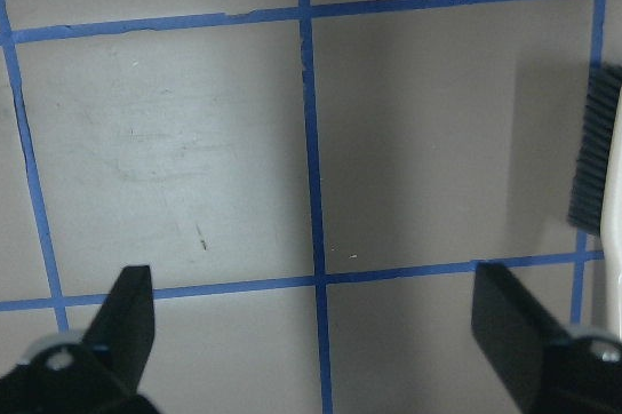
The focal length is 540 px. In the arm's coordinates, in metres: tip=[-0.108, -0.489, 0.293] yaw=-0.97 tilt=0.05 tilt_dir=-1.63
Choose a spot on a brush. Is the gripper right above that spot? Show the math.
Brush: pixel (600, 209)
Going straight down, the gripper lands at: (282, 103)
Gap right in the image ≈ 0.282 m
Gap up in the image ≈ -0.102 m
Image right, in the arm's axes = (cos(yaw), sin(yaw)) = (cos(-0.97), sin(-0.97)) = (0.565, -0.825)
Image up, in the arm's axes = (-sin(yaw), cos(yaw)) = (0.825, 0.565)
Move = gap right × image right + gap up × image up = 0.282 × (0.565, -0.825) + (-0.102) × (0.825, 0.565) = (0.075, -0.290) m
Goal = tip + move = (-0.108, -0.489) + (0.075, -0.290) = (-0.033, -0.779) m
Length of the move = √(0.075² + (-0.290)²) = 0.300 m
Lined up (within 0.02 m)? 0.300 ≥ 0.02, so no
